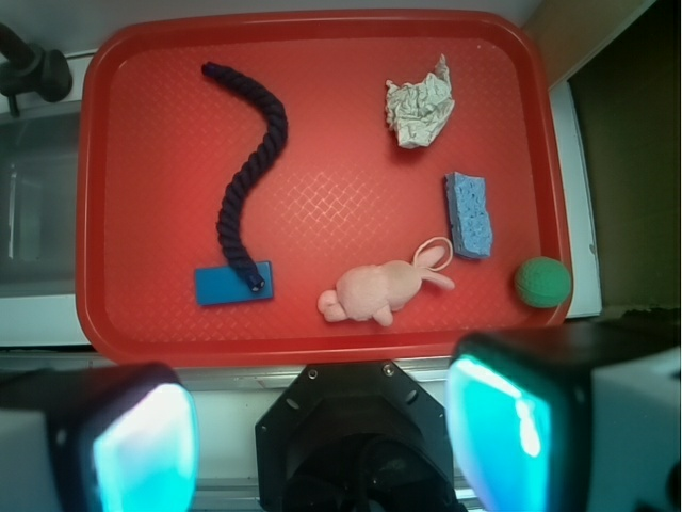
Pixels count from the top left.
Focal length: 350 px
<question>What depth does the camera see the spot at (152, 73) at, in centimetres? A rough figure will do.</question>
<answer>31cm</answer>
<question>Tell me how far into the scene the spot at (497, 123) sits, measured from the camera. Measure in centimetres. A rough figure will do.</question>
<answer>32cm</answer>
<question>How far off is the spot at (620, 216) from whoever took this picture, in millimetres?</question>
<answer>287mm</answer>
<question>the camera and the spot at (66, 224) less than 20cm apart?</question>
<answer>no</answer>
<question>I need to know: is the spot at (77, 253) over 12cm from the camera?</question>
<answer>yes</answer>
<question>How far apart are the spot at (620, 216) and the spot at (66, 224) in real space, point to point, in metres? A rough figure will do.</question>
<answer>0.50m</answer>
